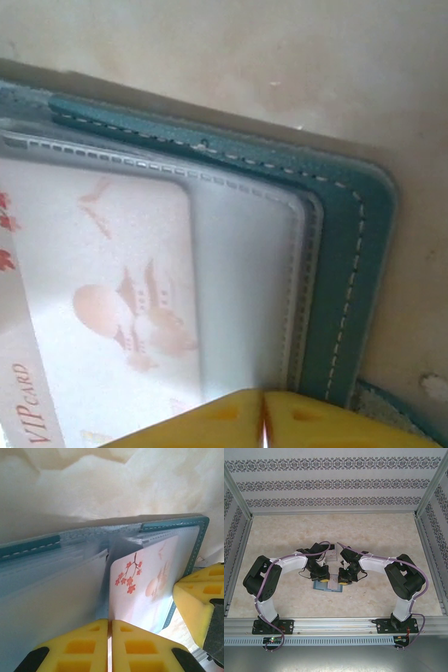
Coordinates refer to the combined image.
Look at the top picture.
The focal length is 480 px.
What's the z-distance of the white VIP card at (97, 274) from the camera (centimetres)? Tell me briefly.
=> 8.8 cm from the camera.
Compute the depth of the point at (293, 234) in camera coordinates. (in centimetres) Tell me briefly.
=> About 6.8 cm from the camera.
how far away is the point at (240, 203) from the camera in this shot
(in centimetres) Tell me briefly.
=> The camera is 7.0 cm from the point at (240, 203).
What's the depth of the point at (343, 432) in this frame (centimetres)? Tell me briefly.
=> It's 6.9 cm away.
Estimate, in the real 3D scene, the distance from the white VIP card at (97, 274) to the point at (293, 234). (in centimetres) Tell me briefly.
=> It's about 3.9 cm.
